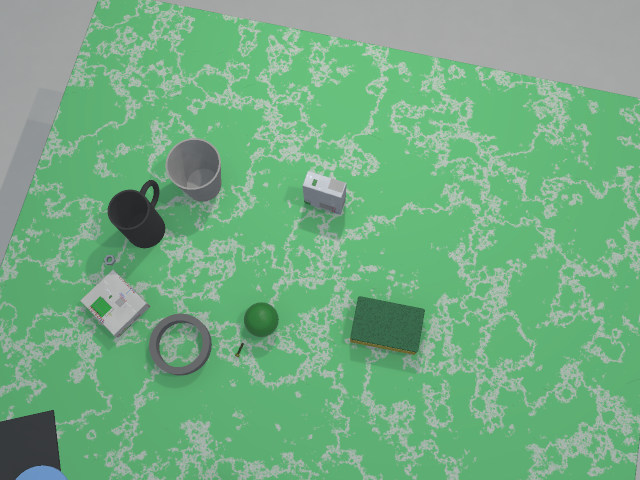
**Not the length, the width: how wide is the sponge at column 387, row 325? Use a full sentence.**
A gripper closing on the sponge at column 387, row 325 needs an opening of about 7.4 cm.

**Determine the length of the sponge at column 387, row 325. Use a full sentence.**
The object referred to as the sponge at column 387, row 325 is roughly 10.7 cm long.

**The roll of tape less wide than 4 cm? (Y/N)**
N

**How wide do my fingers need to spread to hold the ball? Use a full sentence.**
The span of the ball from edge to edge is 5.4 cm.

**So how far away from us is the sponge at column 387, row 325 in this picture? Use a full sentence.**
The z-distance from the camera to the sponge at column 387, row 325 is 115.9 cm.

